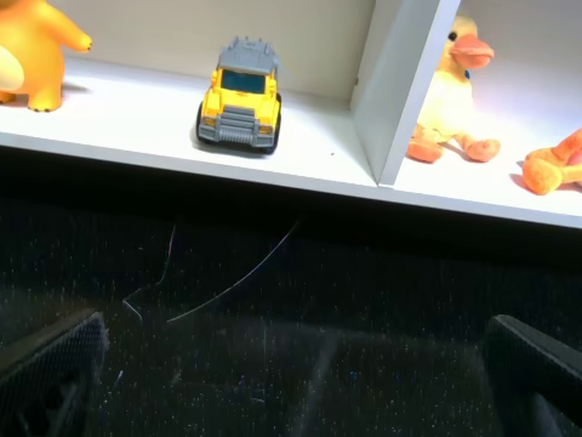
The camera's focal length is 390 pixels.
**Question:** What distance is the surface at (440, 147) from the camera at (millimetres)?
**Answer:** 358

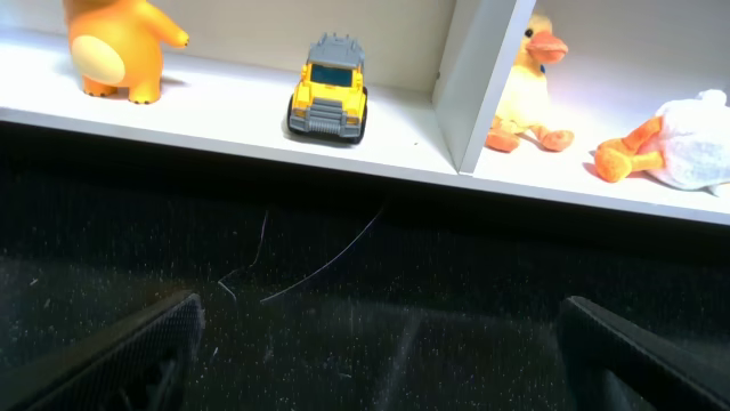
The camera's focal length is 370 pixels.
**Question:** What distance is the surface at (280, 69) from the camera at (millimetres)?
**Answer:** 441

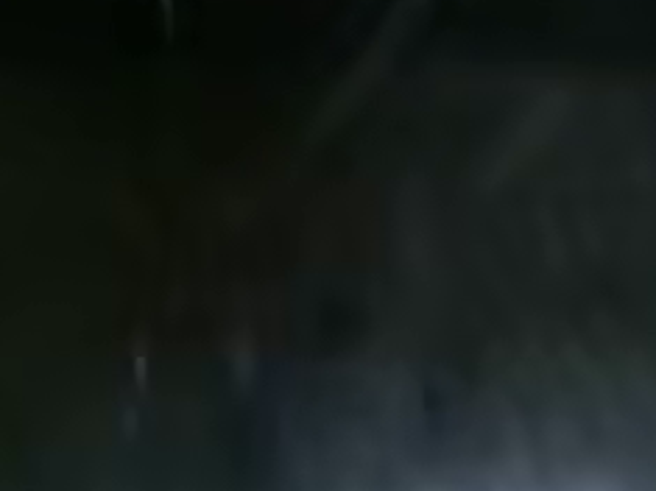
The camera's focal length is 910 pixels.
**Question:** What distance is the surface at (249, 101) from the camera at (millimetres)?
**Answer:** 303

